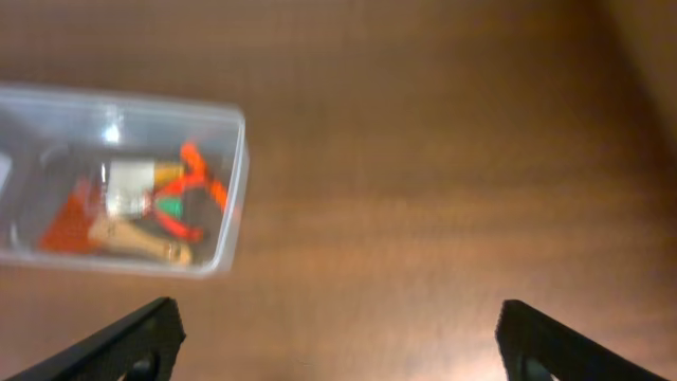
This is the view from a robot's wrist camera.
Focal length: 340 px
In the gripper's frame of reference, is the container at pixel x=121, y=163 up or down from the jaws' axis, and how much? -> 3.0 in down
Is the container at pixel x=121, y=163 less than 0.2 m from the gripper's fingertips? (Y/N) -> N
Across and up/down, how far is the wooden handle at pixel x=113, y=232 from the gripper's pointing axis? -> 10.8 in left; 5.9 in down
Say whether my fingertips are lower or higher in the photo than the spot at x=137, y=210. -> lower
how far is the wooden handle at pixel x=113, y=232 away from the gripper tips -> 16.6 in
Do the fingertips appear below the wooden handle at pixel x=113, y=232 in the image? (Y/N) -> Y
